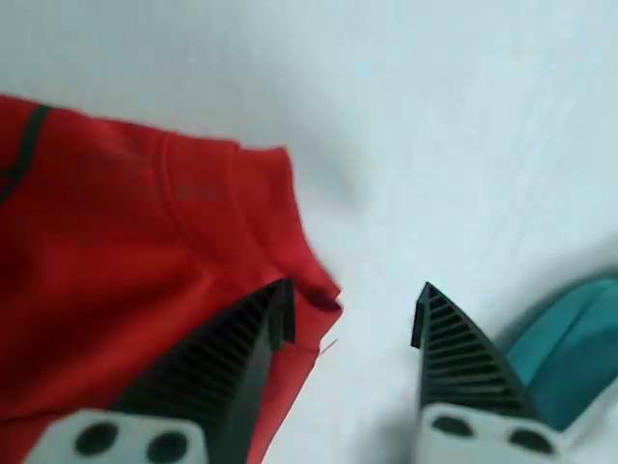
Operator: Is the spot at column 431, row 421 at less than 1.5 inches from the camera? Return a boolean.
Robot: false
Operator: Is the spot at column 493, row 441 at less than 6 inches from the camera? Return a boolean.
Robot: true
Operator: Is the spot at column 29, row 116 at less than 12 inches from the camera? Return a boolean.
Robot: true
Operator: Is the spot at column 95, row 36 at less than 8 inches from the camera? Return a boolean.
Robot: true
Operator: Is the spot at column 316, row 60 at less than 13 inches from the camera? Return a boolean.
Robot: true
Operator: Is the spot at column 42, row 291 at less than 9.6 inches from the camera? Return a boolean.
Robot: true
